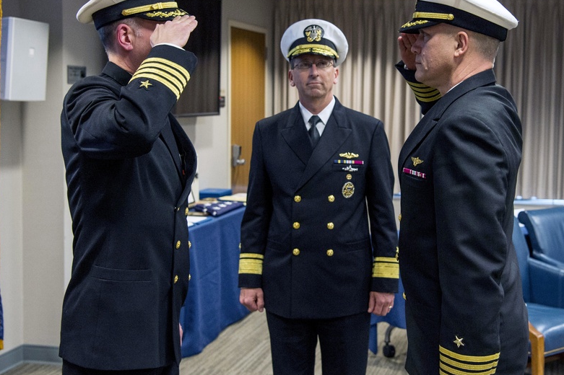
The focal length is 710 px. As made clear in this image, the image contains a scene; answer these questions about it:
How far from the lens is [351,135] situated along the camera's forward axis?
2.45 m

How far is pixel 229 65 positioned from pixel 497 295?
15.7 ft

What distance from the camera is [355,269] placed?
2384 millimetres

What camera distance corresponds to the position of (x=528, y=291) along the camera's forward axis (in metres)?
4.03

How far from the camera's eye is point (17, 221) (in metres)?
4.03

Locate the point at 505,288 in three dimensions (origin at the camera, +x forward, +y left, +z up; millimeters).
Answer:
(1609, -510, -232)

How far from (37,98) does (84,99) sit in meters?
2.29

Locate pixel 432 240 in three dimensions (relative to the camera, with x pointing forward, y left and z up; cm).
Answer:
(159, -34, -12)

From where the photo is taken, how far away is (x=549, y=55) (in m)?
6.30

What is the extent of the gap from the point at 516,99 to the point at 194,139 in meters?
2.98

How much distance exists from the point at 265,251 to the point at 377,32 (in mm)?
4669

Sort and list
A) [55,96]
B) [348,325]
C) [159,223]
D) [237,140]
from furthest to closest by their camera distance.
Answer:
[237,140]
[55,96]
[348,325]
[159,223]

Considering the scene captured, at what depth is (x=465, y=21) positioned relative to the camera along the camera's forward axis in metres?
1.57

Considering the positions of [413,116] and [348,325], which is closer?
[348,325]

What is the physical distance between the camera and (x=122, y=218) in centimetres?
168

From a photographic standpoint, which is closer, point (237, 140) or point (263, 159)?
point (263, 159)

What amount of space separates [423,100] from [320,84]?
0.52 meters

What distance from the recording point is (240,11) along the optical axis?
617cm

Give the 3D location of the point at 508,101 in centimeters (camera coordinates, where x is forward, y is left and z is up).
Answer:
(164, -53, 20)

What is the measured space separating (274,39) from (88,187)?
5.40 metres

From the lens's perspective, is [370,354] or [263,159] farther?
[370,354]

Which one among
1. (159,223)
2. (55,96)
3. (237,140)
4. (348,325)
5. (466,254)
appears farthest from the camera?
(237,140)

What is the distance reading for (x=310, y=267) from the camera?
236 centimetres
